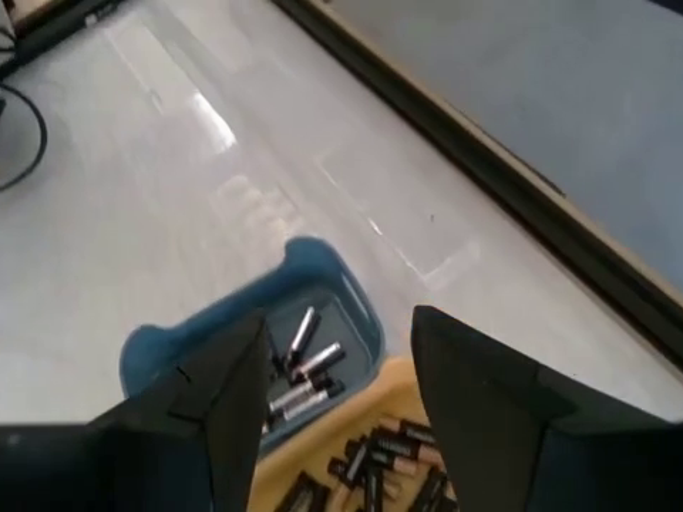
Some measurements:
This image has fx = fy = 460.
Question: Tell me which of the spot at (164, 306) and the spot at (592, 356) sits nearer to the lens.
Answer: Pretty sure it's the spot at (592, 356).

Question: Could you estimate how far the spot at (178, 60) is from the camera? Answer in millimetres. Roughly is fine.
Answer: It's 516 mm away.

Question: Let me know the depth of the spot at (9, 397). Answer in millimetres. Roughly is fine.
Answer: About 350 mm.

